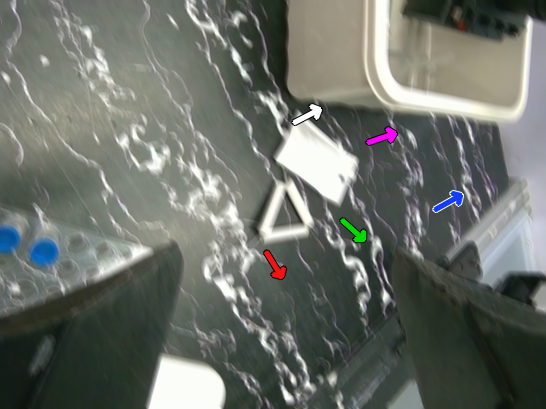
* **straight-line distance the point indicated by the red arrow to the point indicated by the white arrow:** 18 cm
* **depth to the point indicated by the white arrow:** 40 cm
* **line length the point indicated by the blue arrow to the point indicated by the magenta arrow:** 18 cm
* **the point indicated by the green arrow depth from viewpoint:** 45 cm
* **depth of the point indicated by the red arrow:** 39 cm
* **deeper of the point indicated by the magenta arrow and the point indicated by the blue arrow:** the point indicated by the blue arrow
